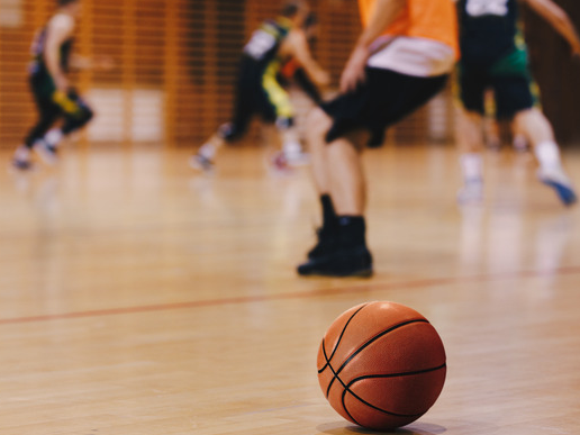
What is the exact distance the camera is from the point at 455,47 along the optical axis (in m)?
5.89

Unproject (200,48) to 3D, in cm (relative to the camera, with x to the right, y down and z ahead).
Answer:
(-163, -307, 2238)

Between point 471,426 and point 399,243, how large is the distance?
448 cm

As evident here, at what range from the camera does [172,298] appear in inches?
205

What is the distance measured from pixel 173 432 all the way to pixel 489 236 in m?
5.15

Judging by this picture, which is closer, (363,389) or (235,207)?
(363,389)

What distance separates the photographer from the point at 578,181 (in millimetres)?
13719

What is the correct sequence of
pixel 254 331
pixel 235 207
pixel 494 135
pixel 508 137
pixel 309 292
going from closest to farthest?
1. pixel 254 331
2. pixel 309 292
3. pixel 235 207
4. pixel 494 135
5. pixel 508 137

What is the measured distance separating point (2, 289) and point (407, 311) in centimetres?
276

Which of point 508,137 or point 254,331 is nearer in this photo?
point 254,331

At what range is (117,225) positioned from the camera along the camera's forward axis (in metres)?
8.38

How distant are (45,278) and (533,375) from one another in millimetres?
2794

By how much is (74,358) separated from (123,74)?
1784 cm

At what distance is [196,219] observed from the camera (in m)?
8.81

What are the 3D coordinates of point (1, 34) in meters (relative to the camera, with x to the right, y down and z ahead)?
(-4.69, -2.99, 19.84)

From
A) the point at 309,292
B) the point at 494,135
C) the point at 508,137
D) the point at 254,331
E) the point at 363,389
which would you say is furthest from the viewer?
the point at 508,137

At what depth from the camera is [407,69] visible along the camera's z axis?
5.77 m

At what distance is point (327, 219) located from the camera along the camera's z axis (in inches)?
237

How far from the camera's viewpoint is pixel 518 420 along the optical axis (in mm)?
3087

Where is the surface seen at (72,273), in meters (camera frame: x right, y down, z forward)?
(-1.05, 0.27, 5.92)

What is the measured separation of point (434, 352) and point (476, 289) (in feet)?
8.33

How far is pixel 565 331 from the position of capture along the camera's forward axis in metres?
4.46

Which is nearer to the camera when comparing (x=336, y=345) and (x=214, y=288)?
(x=336, y=345)
